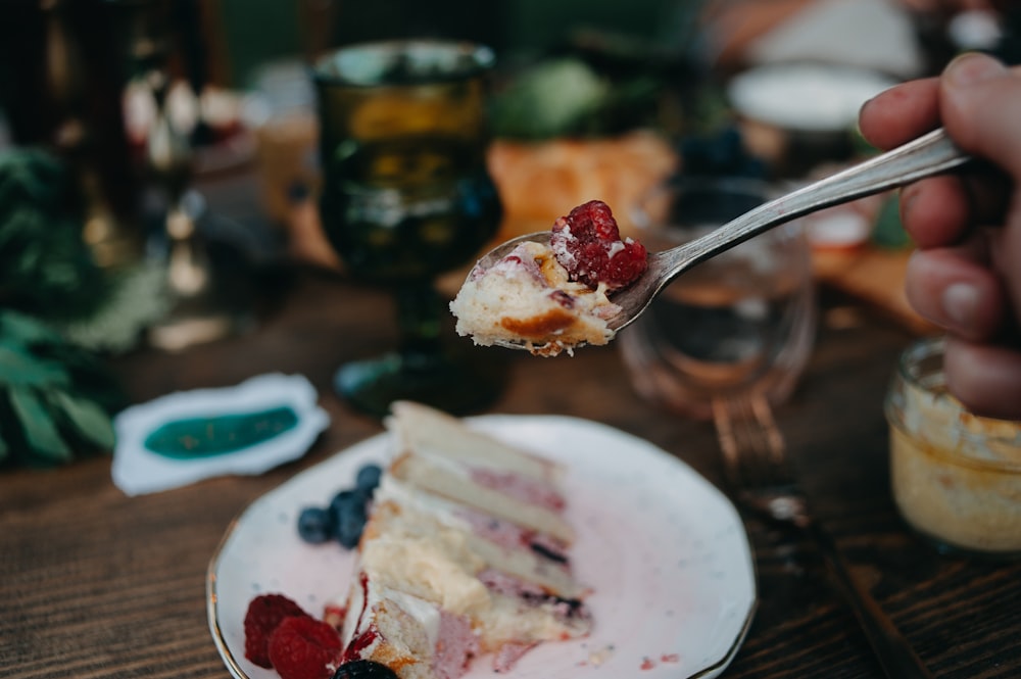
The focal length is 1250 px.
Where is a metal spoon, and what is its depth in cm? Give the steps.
Location: (766, 217)
Edges: (500, 344), (958, 148)
Size in the image = sqrt((958 - 500)^2 + (344 - 148)^2) = 498 px
True size ≈ 13.1 cm
Distance from the camera = focal length * true size / size in the image = 1250 * 13.1 / 498 = 32.9 cm
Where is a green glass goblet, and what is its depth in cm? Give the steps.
Location: (407, 205)
Edges: (398, 43), (420, 401)
Size in the image = sqrt((420 - 398)^2 + (401 - 43)^2) = 359 px
True size ≈ 13.4 cm
Distance from the camera = focal length * true size / size in the image = 1250 * 13.4 / 359 = 46.7 cm
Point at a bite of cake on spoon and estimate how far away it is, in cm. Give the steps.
Location: (552, 286)
Edges: (458, 333), (640, 243)
Size in the image = sqrt((640 - 458)^2 + (333 - 243)^2) = 203 px
True size ≈ 5.7 cm
Distance from the camera = focal length * true size / size in the image = 1250 * 5.7 / 203 = 35.1 cm
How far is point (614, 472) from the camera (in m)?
0.43
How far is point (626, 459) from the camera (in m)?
0.44
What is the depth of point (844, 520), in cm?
41.4
